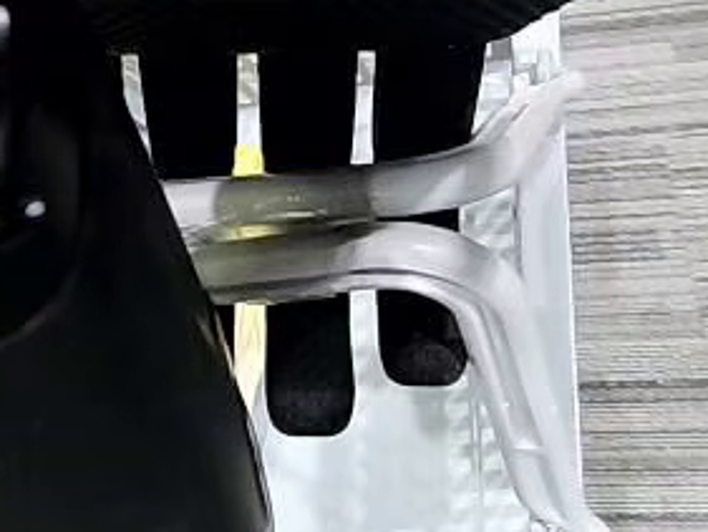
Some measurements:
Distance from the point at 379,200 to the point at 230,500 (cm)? Around 3.8 cm.
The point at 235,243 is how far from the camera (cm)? Around 8.8 cm.
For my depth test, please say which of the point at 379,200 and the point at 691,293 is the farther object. The point at 691,293.
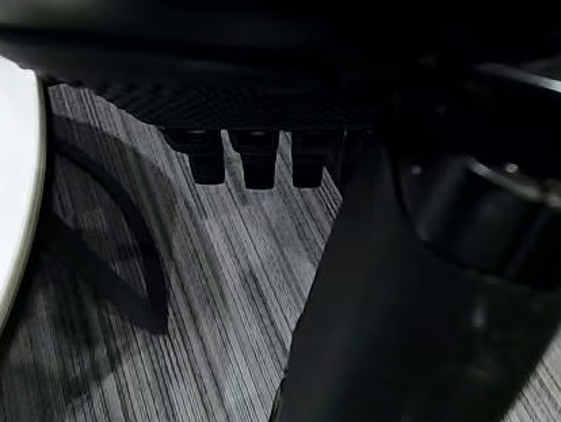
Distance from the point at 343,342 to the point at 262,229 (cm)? Around 63.9 cm.
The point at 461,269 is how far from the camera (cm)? Around 4.5 cm.
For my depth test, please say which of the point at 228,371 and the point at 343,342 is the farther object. The point at 228,371.
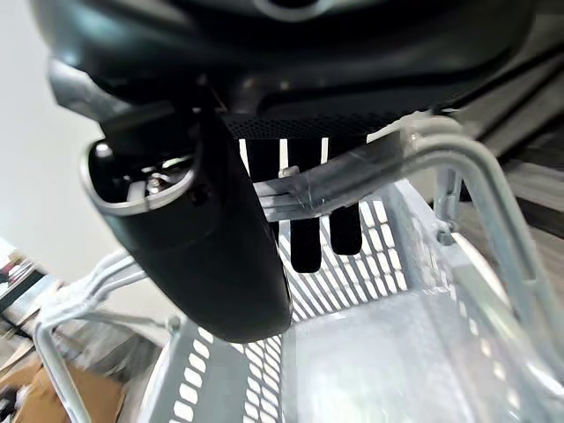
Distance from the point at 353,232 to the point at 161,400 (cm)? Around 22.2 cm.
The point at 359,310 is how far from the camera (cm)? Around 38.8 cm.
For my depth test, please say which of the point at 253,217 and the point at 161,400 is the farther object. The point at 161,400.
